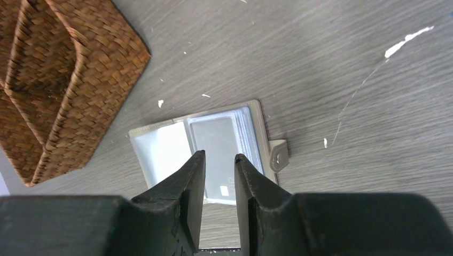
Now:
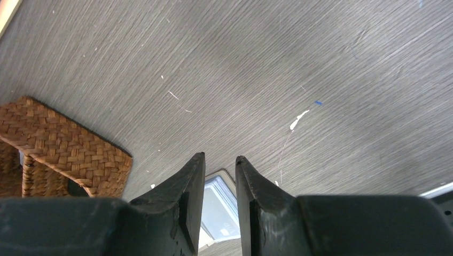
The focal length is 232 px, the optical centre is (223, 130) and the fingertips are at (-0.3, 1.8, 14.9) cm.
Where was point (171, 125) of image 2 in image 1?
[213, 17]
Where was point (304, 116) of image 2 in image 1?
[420, 36]
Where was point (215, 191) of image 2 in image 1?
[235, 125]
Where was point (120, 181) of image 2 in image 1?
[124, 76]
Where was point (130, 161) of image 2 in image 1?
[146, 57]
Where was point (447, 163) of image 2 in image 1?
out of view
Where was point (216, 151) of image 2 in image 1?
[258, 70]
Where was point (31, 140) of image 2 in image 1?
out of view
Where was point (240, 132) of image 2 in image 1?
[302, 46]
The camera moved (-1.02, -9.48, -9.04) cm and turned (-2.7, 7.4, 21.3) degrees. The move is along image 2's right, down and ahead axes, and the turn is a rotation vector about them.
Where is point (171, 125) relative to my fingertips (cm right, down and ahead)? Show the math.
Same point in image 1: (213, 17)
Lens distortion: small
With the camera's turn undone = (213, 17) rotated by (2.7, -7.4, -21.3) degrees = (138, 18)
Disparity in y = 18 − 125 = -107 px
Pixels from centre = 18 − 130 = -112 px
Depth = (focal length × move down − pixels from centre × move ahead) ÷ disparity = (232 × (-9.48) − (-112) × (-9.04)) ÷ (-107) = (-2199.36 − 1012.48) ÷ (-107) = -3211.84 ÷ (-107) = 30.0 cm
Right of the camera ≈ -6.8 cm
Down from the camera ≈ -0.8 cm
Offset = (right, down, depth) − fingertips = (-6.8, -0.8, 30.0) − (-0.3, 1.8, 14.9) = (-6.5, -2.6, 15.1) cm
If I closed now, would that point be between the fingertips? no
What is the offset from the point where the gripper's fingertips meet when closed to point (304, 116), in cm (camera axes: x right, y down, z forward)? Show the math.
Same point in image 1: (420, 36)
Lens distortion: small
With the camera's turn undone = (420, 36) rotated by (2.7, -7.4, -21.3) degrees = (333, -25)
Disparity in y = -25 − 116 = -141 px
Pixels from centre = -25 − 130 = -155 px
Depth = (focal length × move down − pixels from centre × move ahead) ÷ disparity = (232 × (-9.48) − (-155) × (-9.04)) ÷ (-141) = (-2199.36 − 1401.2) ÷ (-141) = -3600.56 ÷ (-141) = 25.5 cm
Right of the camera ≈ 8.9 cm
Down from the camera ≈ -1.7 cm
Offset = (right, down, depth) − fingertips = (8.9, -1.7, 25.5) − (-0.3, 1.8, 14.9) = (9.2, -3.5, 10.6) cm
If I closed now, would that point be between the fingertips? no
